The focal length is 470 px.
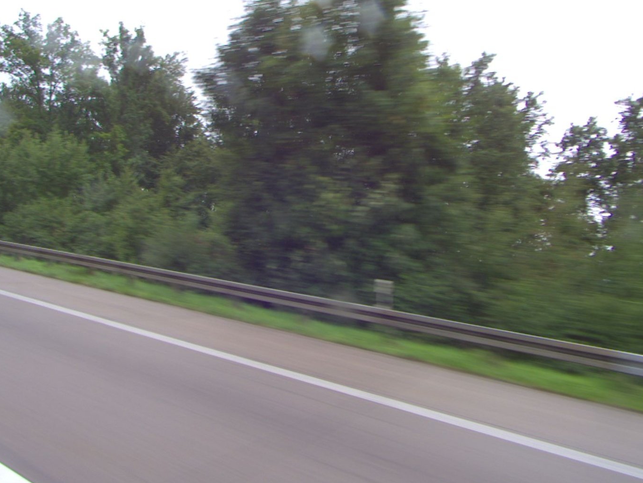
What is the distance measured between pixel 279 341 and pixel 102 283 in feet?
24.2

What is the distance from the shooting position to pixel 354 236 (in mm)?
13059

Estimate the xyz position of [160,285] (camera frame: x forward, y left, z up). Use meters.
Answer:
(13.91, 4.95, -1.30)

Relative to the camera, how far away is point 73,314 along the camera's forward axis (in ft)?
26.2

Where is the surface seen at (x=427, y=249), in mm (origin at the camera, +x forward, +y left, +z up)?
(13681, -3023, -221)

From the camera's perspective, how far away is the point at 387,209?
508 inches

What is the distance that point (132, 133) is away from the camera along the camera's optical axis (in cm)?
4453

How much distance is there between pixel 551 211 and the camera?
14204 millimetres

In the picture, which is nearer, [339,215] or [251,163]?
[339,215]

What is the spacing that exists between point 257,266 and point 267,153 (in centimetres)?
400

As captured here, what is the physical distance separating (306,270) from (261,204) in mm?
2415

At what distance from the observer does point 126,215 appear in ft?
72.9

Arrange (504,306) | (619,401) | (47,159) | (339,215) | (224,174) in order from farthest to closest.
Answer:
1. (47,159)
2. (224,174)
3. (339,215)
4. (504,306)
5. (619,401)

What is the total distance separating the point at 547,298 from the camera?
38.5ft

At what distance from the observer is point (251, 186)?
15.3 meters

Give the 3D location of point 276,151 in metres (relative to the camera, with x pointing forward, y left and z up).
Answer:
(14.88, 1.47, 2.75)

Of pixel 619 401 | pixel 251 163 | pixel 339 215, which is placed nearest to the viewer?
pixel 619 401

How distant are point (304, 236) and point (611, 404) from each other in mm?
8242

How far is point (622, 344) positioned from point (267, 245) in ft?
30.6

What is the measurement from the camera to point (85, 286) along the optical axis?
12.6 meters

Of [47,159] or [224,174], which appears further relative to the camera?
[47,159]

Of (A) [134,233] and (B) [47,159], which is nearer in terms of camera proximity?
(A) [134,233]

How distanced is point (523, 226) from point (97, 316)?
1282cm
